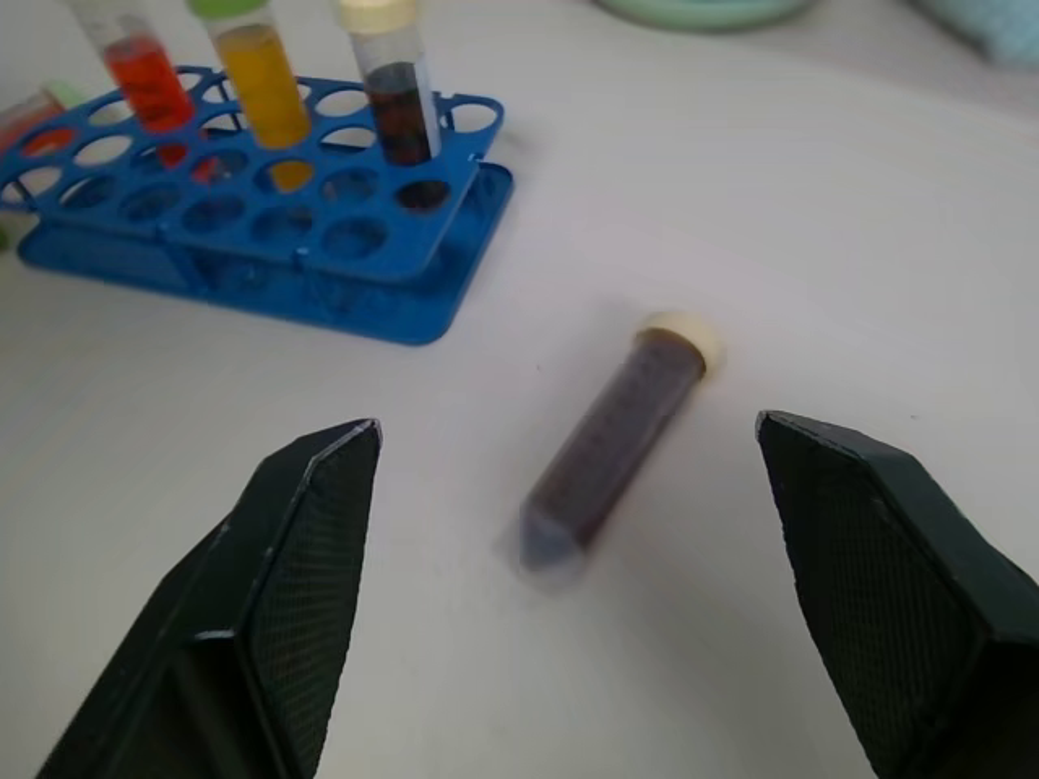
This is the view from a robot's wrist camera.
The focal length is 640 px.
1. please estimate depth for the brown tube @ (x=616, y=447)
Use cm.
23.0
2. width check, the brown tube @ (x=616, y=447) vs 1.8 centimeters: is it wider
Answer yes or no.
yes
